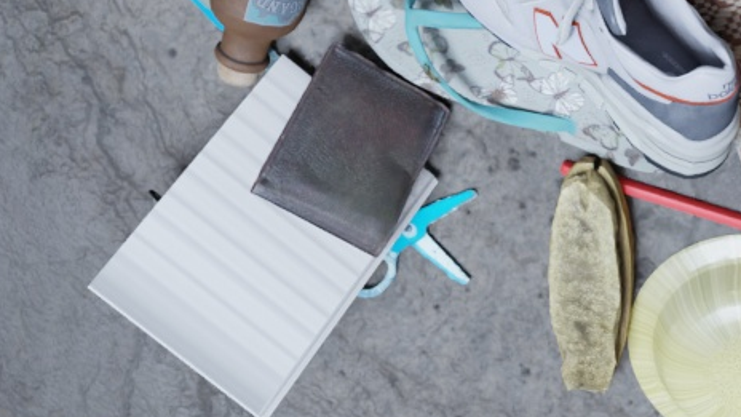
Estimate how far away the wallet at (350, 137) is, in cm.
100.4
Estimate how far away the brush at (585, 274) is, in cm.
103.4
